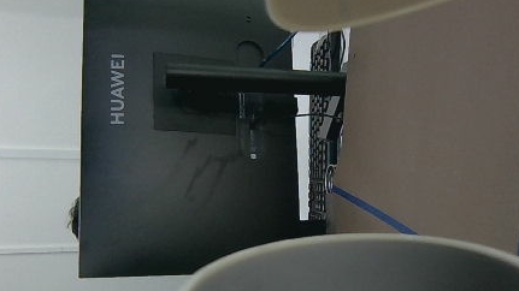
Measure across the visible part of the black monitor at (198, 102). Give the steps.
Physical span ≈ 31.4 cm
Endpoints: (82, 102), (294, 102)
Span in the image = 294 − 82 = 212 px
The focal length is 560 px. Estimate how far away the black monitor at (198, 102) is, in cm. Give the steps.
Depth = focal length × physical span ÷ span in the image = 560 × 31.4 ÷ 212 = 82.9 cm
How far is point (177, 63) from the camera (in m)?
0.841
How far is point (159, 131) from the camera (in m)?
0.813
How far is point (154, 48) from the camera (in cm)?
83.4
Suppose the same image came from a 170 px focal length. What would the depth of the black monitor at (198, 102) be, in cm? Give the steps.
Depth = focal length × physical span ÷ span in the image = 170 × 31.4 ÷ 212 = 25.2 cm
